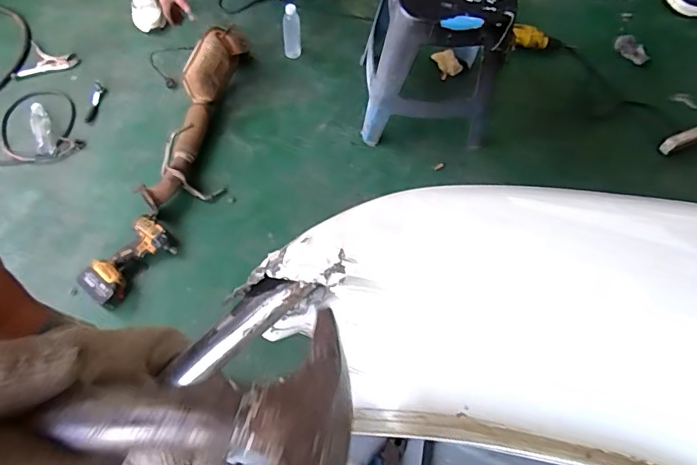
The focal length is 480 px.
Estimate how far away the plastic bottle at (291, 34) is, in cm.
163.6
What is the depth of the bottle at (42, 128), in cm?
155.1
